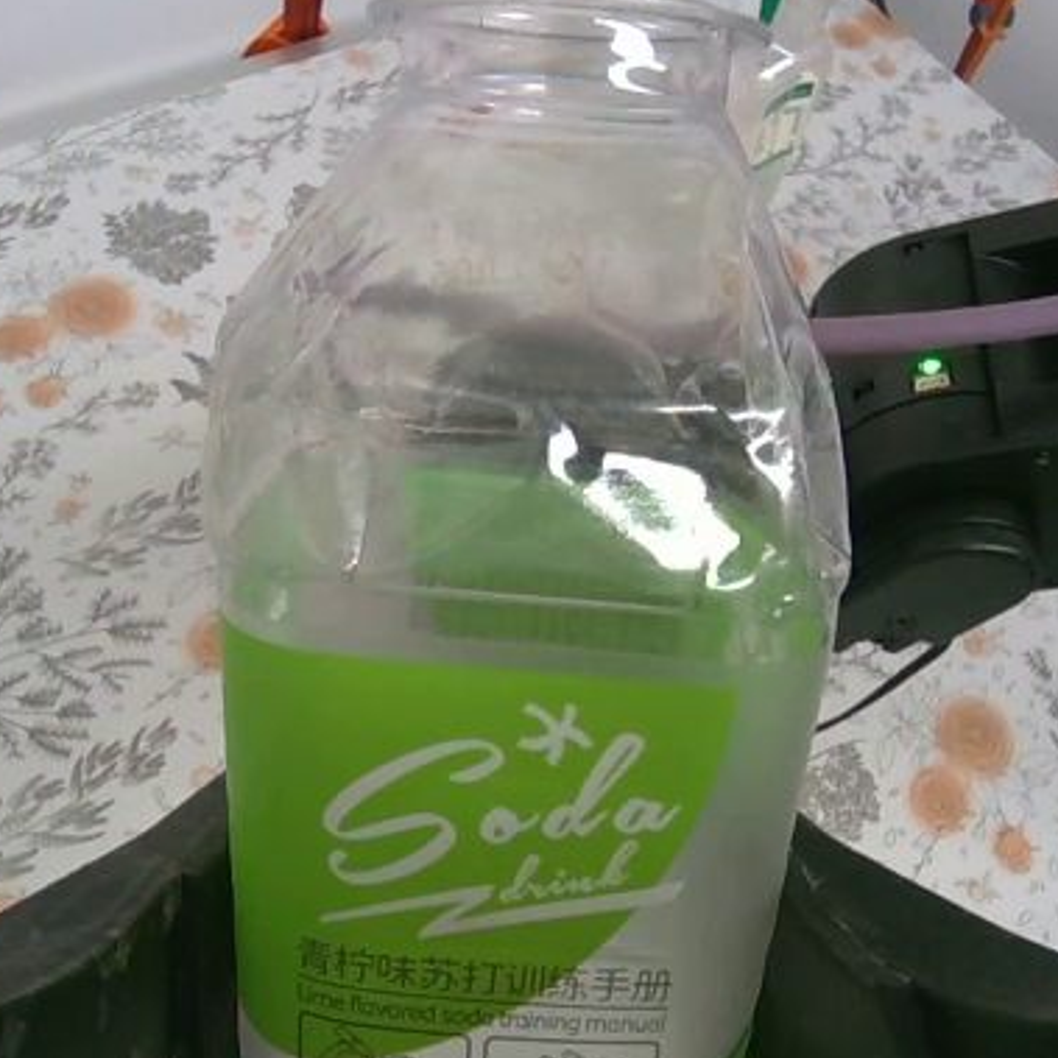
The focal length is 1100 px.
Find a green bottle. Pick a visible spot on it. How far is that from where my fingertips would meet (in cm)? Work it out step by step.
Where the fingertips would meet: at (492, 771), depth: about 14.9 cm
Green bottle: at (523, 662), depth: about 8.1 cm
Ahead = object depth - fingertip depth = 8.1 - 14.9 = -6.8 cm
Right of the fingertips: about 0.2 cm
Down from the fingertips: about -1.7 cm
Straight-line distance = sqrt(ahead^2 + right^2 + down^2) = sqrt((-6.8)^2 + 0.2^2 + (-1.7)^2) = 7.0 cm
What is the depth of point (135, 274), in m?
0.573
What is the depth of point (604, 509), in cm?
8.0
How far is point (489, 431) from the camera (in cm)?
8.1
